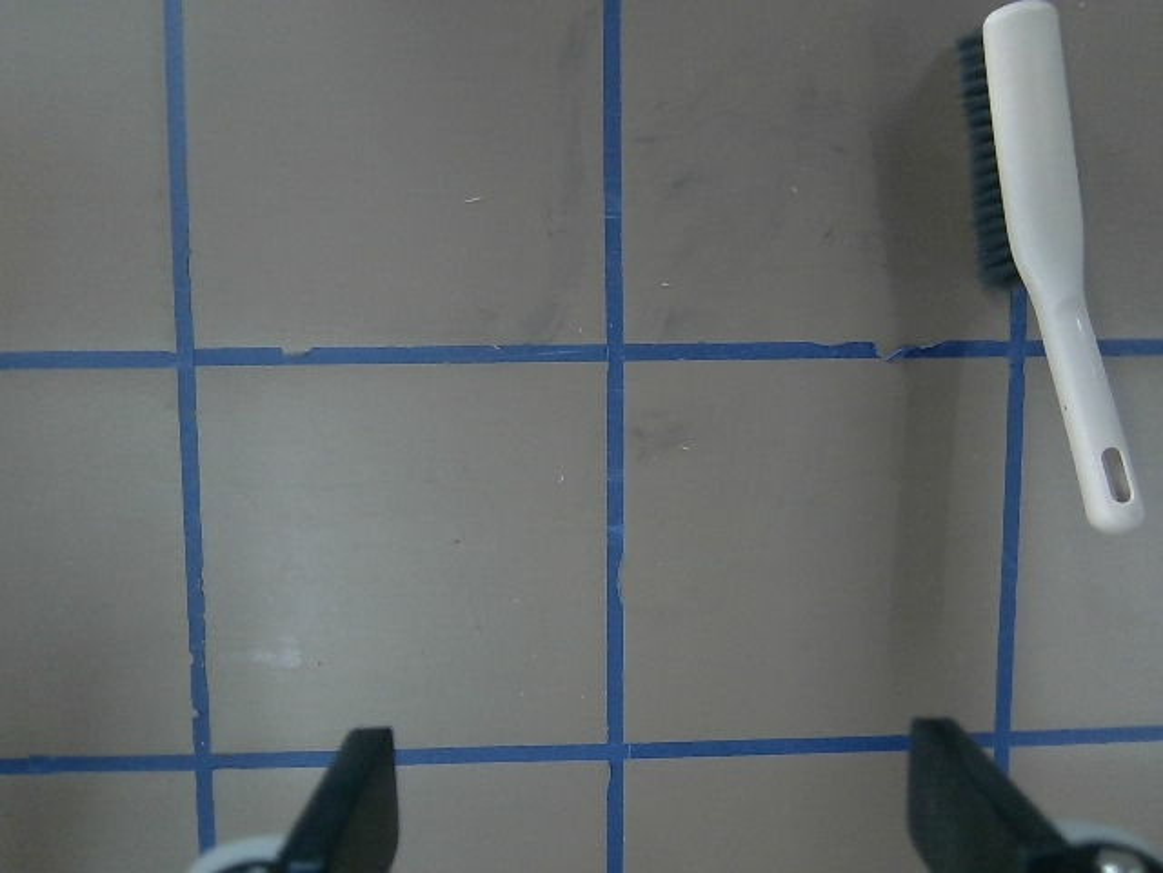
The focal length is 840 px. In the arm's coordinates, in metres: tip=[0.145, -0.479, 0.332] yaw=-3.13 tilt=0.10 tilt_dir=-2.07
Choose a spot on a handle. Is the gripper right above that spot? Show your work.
Handle: at (1113, 501)
Spot straight below the gripper: (584, 527)
Offset right in the image ≈ 0.259 m
Offset up in the image ≈ 0.017 m
Image right, in the arm's axes = (cos(yaw), sin(yaw)) = (cos(-3.13), sin(-3.13)) = (-1.000, -0.012)
Image up, in the arm's axes = (-sin(yaw), cos(yaw)) = (0.012, -1.000)
Move = offset right · image right + offset up · image up = 0.259 · (-1.000, -0.012) + 0.017 · (0.012, -1.000) = (-0.259, -0.020) m
New position = tip + move = (0.145, -0.479) + (-0.259, -0.020) = (-0.114, -0.499) m
Distance to move = √((-0.259)² + (-0.020)²) = 0.260 m
Lined up (within 0.02 m)? 0.260 ≥ 0.02, so no
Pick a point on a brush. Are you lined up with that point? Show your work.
Brush: at (1027, 200)
Spot straight below the gripper: (584, 527)
Offset right in the image ≈ 0.231 m
Offset up in the image ≈ 0.171 m
Image right, in the arm's axes = (cos(yaw), sin(yaw)) = (cos(-3.13), sin(-3.13)) = (-1.000, -0.012)
Image up, in the arm's axes = (-sin(yaw), cos(yaw)) = (0.012, -1.000)
Move = offset right · image right + offset up · image up = 0.231 · (-1.000, -0.012) + 0.171 · (0.012, -1.000) = (-0.229, -0.174) m
New position = tip + move = (0.145, -0.479) + (-0.229, -0.174) = (-0.084, -0.653) m
Distance to move = √((-0.229)² + (-0.174)²) = 0.288 m
Lined up (within 0.02 m)? 0.288 ≥ 0.02, so no
